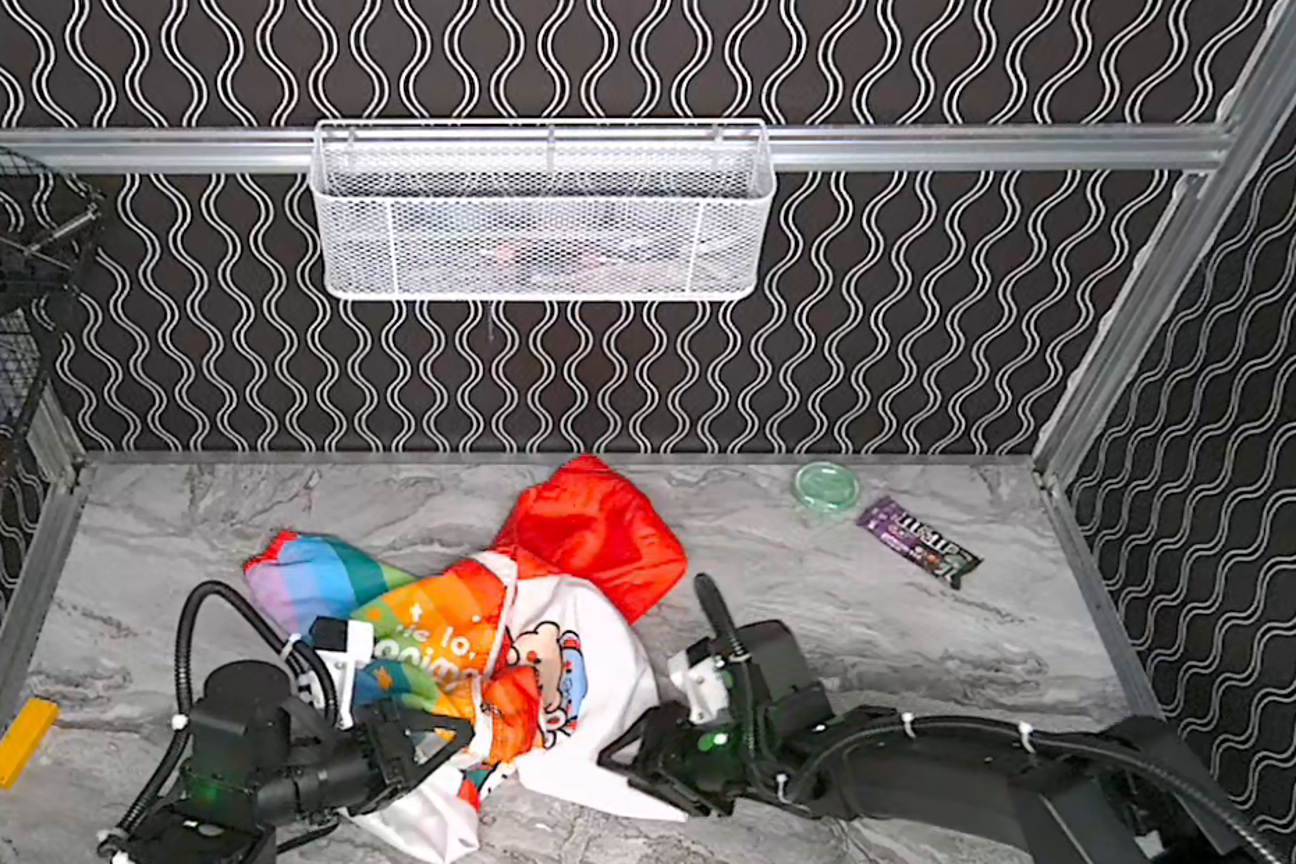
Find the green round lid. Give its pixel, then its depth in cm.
(824, 486), 118.7 cm
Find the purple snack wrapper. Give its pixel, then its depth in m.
(887, 521), 1.148 m
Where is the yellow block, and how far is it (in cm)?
(25, 736), 98.7 cm
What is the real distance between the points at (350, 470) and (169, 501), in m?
0.208
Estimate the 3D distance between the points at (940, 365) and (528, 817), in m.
0.690
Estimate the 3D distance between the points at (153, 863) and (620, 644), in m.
0.515
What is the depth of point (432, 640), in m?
0.995
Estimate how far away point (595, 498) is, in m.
1.154
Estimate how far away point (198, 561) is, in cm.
113.2
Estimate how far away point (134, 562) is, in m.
1.133
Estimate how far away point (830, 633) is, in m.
1.069
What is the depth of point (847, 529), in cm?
116.1
